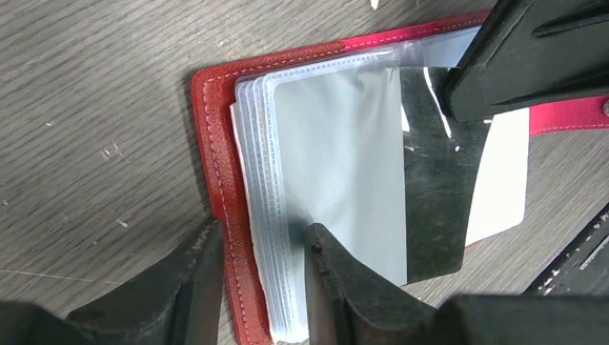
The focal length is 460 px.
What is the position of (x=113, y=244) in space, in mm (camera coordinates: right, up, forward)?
(-57, -22, 132)

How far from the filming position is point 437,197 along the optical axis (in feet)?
0.579

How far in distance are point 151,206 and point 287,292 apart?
58mm

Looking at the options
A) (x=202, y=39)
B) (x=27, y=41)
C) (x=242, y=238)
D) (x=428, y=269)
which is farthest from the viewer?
(x=428, y=269)

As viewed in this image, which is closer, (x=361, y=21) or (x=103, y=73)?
(x=103, y=73)

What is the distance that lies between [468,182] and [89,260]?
13.8 centimetres

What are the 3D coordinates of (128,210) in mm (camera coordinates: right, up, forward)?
(-53, -11, 132)

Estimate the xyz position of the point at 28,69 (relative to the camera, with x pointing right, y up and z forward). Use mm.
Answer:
(-70, 26, 110)

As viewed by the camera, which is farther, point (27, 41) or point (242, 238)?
point (242, 238)

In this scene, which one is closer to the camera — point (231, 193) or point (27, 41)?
point (27, 41)

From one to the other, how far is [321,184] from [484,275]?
132 mm

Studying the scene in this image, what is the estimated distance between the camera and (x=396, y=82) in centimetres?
15.7

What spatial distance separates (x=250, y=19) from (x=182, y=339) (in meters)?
0.100

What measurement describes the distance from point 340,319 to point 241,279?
8.9cm

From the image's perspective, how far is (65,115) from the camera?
4.60 inches

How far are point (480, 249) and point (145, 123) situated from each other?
0.178m

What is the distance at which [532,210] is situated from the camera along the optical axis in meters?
0.252

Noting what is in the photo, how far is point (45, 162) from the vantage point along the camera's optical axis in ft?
0.383

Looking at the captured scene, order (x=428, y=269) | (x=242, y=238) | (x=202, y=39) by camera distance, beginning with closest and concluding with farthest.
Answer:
(x=202, y=39), (x=242, y=238), (x=428, y=269)

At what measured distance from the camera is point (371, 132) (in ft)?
0.517

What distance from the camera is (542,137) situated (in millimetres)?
240

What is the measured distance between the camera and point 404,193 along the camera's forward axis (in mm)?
170

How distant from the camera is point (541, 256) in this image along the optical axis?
0.880 ft
